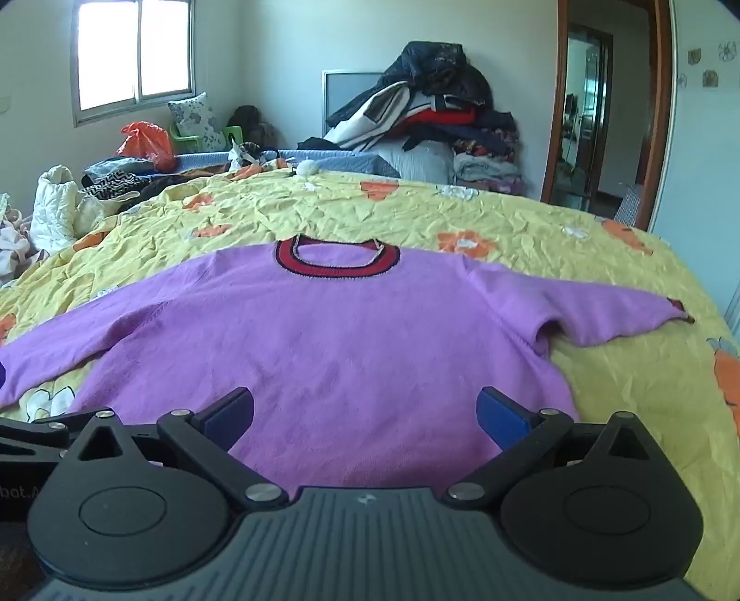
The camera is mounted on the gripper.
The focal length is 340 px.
Query: Where along the depth axis is the point at x=357, y=17, counting from the camera?
A. 309.8 cm
B. 776.2 cm
C. 490.4 cm
D. 195.7 cm
Result: D.
Query: Depth to the point at x=423, y=151, please.
A. 191.8 cm
B. 282.3 cm
Result: A.
Query: Is the point at x=206, y=302 at less than 50 cm from the camera?
A. No
B. Yes
Result: B.
Query: Depth to the point at x=310, y=364, please.
A. 64.4 cm
B. 20.5 cm
C. 44.0 cm
D. 30.0 cm
Result: D.
Query: distance camera the point at x=393, y=261
A. 64.3 cm
B. 32.0 cm
C. 45.3 cm
Result: C.
